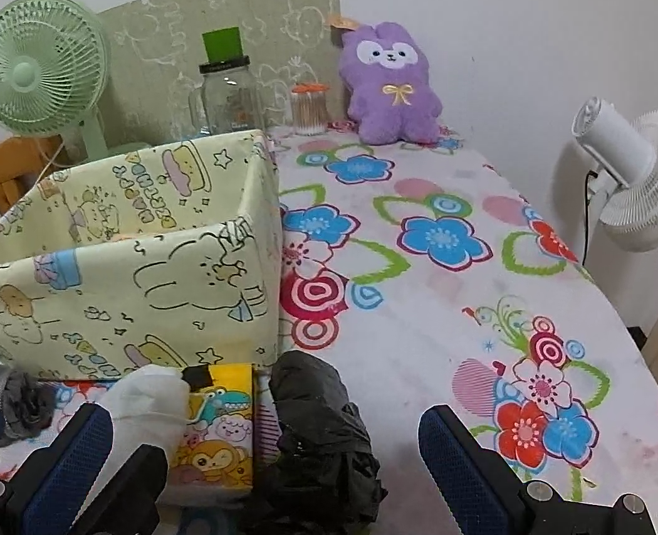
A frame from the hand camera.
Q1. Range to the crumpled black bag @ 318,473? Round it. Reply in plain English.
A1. The camera is 13 centimetres from the crumpled black bag @ 318,473.

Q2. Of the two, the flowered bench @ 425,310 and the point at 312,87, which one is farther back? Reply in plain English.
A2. The point at 312,87 is the farther one.

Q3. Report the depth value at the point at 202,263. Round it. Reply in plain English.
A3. The camera is 16 centimetres from the point at 202,263.

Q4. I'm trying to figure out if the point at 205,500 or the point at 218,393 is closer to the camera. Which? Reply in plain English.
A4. Should be the point at 205,500.

